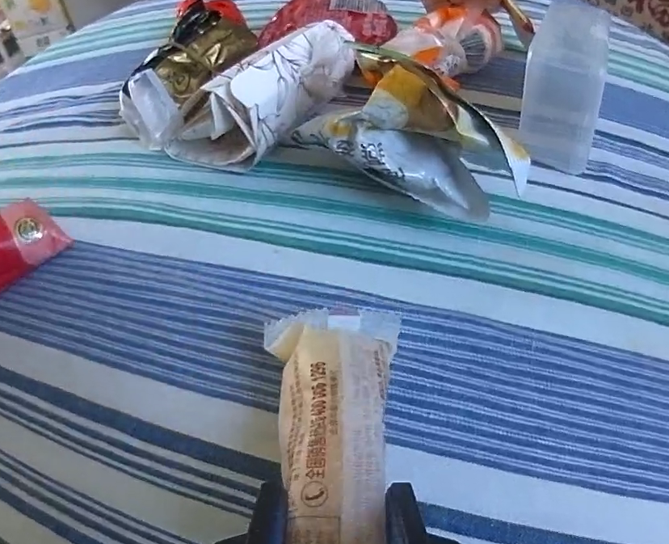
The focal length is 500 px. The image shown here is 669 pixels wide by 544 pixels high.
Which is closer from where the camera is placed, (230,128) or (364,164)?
(364,164)

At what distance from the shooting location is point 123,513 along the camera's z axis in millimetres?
125

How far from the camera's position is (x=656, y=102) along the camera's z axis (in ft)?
0.775

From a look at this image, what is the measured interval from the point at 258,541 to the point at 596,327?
0.125 meters

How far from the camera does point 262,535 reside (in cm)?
8.7

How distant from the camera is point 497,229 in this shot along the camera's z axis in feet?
0.584

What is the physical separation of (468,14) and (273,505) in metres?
0.251

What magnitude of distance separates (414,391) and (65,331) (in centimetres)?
13.1

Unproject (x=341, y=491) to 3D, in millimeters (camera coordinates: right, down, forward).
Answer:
(2, 51, 110)

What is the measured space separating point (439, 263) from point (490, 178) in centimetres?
5.2

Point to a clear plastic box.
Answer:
[565,88]

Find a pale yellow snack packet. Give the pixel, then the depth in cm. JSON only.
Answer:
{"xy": [335, 450], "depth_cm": 11.7}

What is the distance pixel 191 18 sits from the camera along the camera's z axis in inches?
9.79

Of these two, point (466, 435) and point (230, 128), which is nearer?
point (466, 435)

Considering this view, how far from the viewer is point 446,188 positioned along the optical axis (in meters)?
0.167

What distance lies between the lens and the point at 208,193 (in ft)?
0.684

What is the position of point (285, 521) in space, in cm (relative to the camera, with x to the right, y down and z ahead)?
(-1.1, 5.4, 9.9)

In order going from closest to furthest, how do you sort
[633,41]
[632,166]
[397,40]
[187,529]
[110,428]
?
[187,529], [110,428], [632,166], [397,40], [633,41]

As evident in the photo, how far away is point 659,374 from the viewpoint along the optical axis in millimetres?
135
